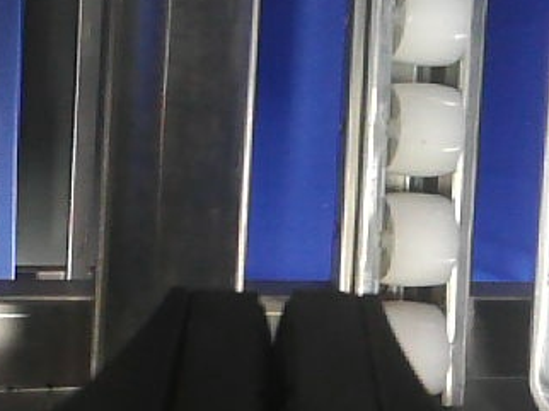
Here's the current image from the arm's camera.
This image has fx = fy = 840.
the steel divider rail at column 183, row 52 depth value: 242 millimeters
the spot at pixel column 29, row 384 depth value: 261 millimeters
the spot at pixel column 408, row 232 depth value: 262 millimeters
the spot at pixel column 7, row 181 depth value: 453 millimeters
the spot at pixel column 152, row 217 depth value: 245 millimeters
the spot at pixel column 159, row 45 depth value: 241 millimeters
